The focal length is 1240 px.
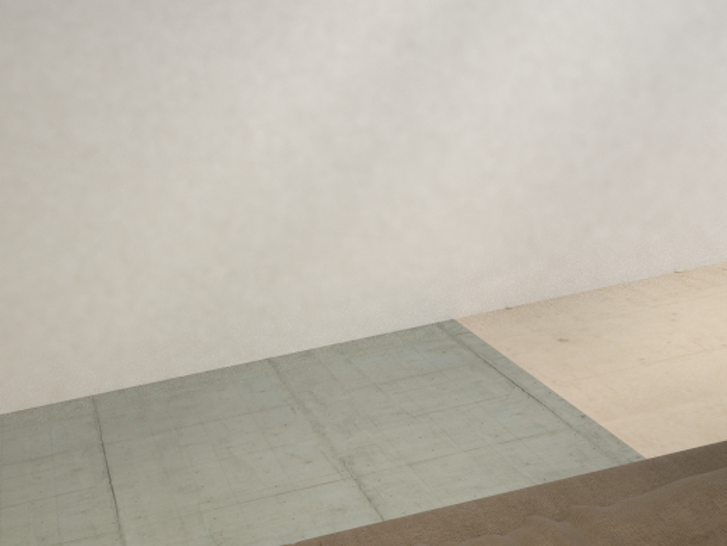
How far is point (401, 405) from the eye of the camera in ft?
11.8

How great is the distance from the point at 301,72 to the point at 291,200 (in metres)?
0.42

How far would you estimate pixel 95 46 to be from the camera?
148 inches

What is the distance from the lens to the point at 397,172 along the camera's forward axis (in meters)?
4.13

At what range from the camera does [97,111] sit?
3.81 metres

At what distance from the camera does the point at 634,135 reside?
4.33 meters

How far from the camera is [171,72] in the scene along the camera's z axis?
3.85m

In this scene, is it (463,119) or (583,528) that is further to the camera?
(463,119)

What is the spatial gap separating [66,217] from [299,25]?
97 cm

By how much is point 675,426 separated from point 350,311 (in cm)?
128

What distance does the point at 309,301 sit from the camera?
13.6 ft

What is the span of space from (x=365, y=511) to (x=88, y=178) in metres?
1.50

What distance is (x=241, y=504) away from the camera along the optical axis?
308cm

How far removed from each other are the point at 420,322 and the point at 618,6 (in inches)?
49.6

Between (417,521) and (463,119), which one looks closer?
(417,521)

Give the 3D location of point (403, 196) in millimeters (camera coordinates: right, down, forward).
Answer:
(131, -255, 4150)

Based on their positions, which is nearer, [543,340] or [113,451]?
[113,451]

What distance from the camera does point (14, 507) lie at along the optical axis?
3.22 metres

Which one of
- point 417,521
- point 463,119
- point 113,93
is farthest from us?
point 463,119

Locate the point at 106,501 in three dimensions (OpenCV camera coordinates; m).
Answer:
(-0.66, 0.58, 3.19)

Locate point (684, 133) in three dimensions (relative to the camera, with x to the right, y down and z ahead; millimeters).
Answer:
(1101, -486, 4381)

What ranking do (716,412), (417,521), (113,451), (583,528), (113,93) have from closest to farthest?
1. (583,528)
2. (417,521)
3. (716,412)
4. (113,451)
5. (113,93)

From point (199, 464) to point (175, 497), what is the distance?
199 millimetres
